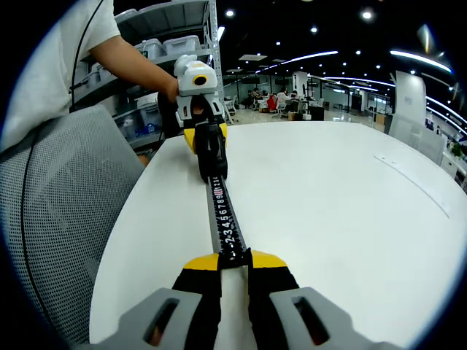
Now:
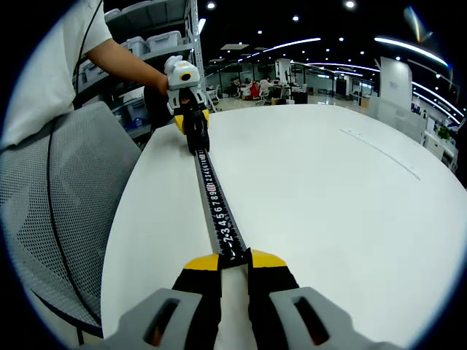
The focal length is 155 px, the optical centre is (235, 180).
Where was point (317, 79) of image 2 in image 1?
[333, 93]
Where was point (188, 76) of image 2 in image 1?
[203, 79]
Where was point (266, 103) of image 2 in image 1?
[283, 116]
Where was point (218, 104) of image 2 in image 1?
[235, 115]
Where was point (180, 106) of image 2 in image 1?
[192, 117]
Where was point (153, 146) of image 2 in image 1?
[160, 159]
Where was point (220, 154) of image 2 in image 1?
[241, 183]
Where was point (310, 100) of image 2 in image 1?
[326, 116]
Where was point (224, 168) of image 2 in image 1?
[246, 207]
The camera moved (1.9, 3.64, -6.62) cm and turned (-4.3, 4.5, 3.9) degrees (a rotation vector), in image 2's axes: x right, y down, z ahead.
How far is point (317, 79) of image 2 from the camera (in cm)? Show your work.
In image 1: (333, 93)
Lens distortion: too large to triangulate
Estimated depth: about 473.3 cm
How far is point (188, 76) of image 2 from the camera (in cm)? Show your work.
In image 1: (203, 79)
Lens distortion: too large to triangulate
Estimated depth: about 28.5 cm
